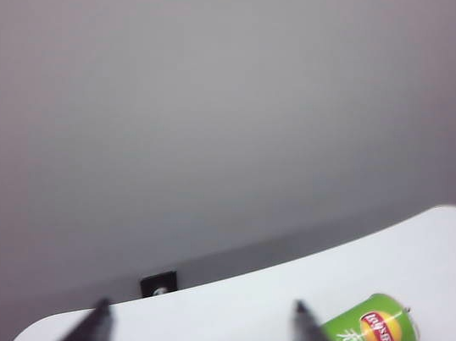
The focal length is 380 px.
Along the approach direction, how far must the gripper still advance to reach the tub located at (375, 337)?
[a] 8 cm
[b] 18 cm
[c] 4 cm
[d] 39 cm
b
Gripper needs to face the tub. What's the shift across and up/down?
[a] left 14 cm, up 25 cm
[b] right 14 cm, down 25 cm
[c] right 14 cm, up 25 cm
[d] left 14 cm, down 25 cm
b
